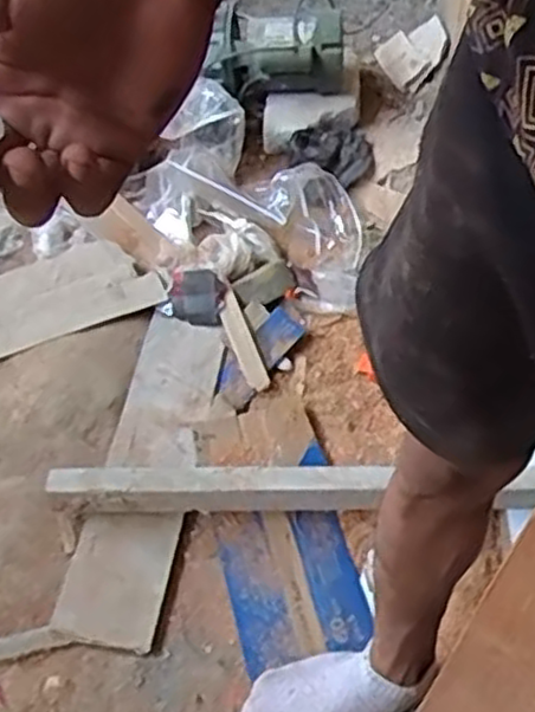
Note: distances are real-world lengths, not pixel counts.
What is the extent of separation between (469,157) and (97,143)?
0.773ft

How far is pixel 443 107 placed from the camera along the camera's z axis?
504 mm

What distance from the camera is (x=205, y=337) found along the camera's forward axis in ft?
4.349

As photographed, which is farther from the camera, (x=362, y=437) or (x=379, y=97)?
(x=379, y=97)

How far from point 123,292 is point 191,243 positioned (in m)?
0.173

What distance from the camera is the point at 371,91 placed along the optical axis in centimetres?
177.9

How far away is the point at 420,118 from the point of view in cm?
171.3

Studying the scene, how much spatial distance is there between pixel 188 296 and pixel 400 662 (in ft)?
2.243

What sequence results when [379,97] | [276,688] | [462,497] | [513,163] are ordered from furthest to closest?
[379,97]
[276,688]
[462,497]
[513,163]

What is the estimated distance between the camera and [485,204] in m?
0.483

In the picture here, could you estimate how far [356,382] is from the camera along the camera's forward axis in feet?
4.336

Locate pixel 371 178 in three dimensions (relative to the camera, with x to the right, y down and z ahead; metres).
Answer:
(0.201, -0.345, 1.583)

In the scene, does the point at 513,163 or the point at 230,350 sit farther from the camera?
the point at 230,350

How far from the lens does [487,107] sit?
1.559ft

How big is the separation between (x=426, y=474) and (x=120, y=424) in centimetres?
61.4

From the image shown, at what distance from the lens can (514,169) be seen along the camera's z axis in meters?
0.467

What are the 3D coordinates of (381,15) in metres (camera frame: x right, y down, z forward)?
(0.260, -0.773, 1.853)

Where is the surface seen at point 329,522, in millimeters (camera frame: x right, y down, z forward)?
(87, 230, 1143)

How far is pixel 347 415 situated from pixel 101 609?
47.5 centimetres

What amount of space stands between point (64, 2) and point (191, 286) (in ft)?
3.459

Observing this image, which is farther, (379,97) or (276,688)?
(379,97)

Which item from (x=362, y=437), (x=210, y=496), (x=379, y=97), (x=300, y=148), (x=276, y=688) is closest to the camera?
(x=276, y=688)

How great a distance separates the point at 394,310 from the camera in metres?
0.613
